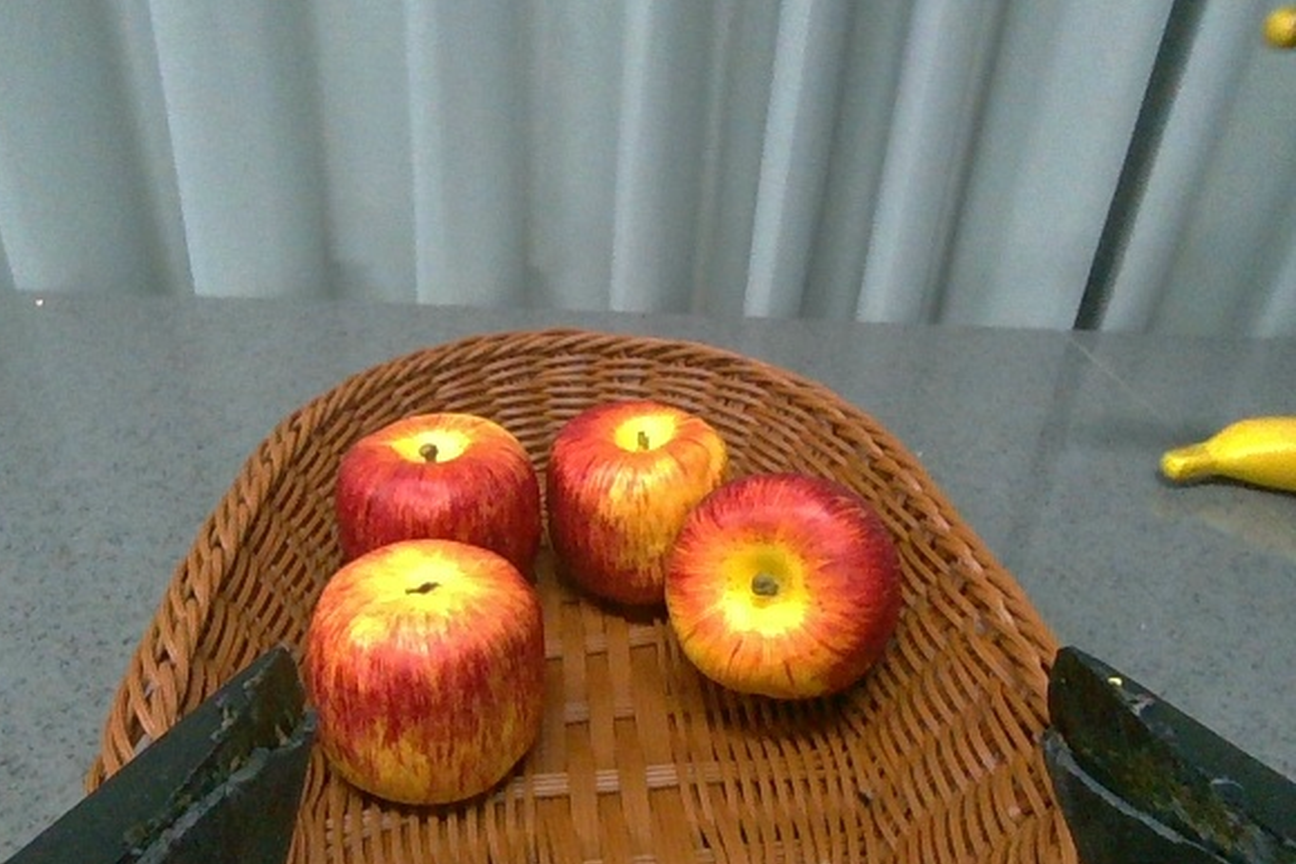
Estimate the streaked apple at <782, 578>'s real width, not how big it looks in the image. 69 mm
